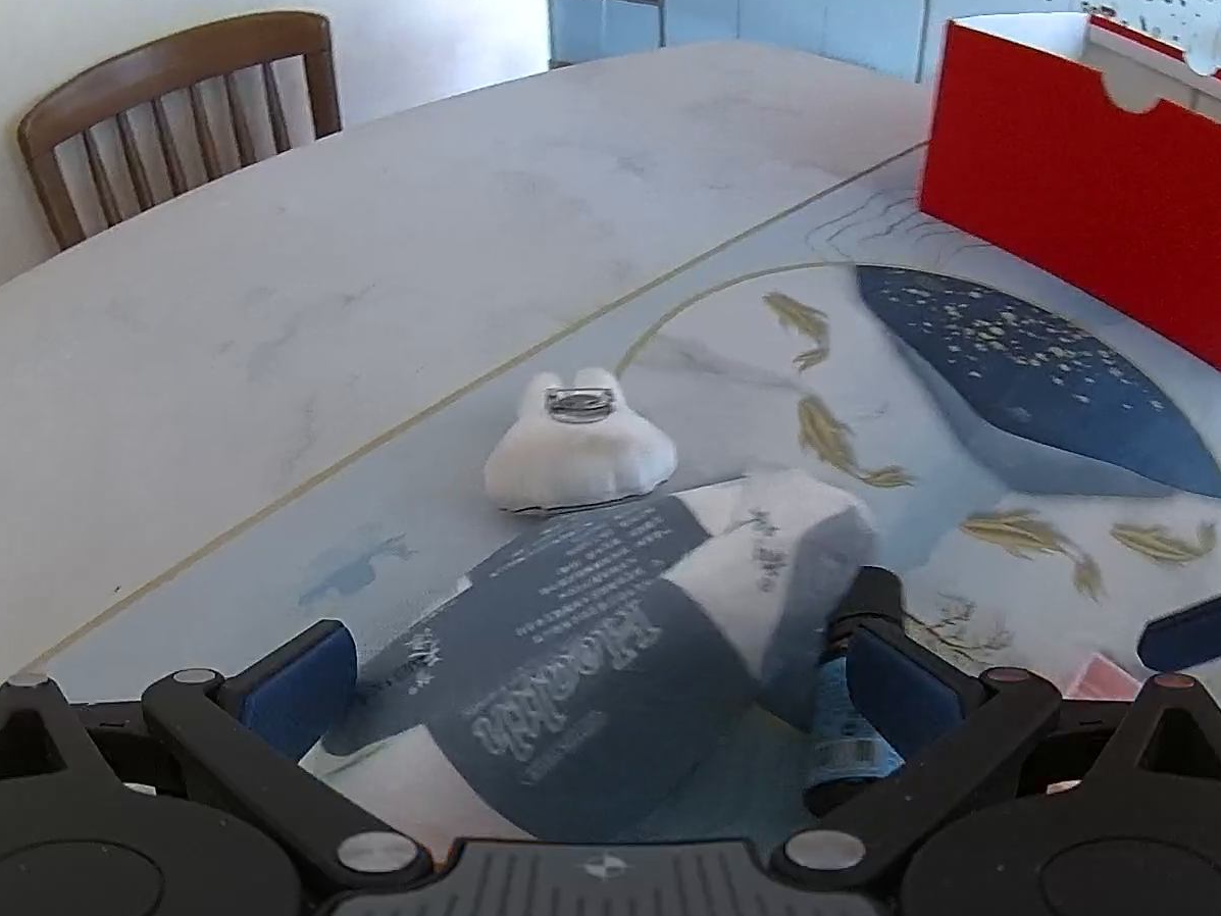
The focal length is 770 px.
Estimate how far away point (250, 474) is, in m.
0.240
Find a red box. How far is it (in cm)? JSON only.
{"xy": [1121, 213], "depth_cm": 28.7}
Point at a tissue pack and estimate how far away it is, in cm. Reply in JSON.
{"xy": [592, 632], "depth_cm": 11.5}
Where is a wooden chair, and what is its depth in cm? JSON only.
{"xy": [188, 110], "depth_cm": 86.9}
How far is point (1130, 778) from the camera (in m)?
0.060
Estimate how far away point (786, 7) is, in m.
2.090
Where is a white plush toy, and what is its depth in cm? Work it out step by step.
Location: (574, 448)
Endpoints: (492, 449), (657, 427)
Size in pixels = √((657 - 492)² + (449 - 427)²) = 166 px
True size ≈ 4.8 cm
Depth = focal length × true size / size in pixels = 770 × 4.8 / 166 = 22.3 cm
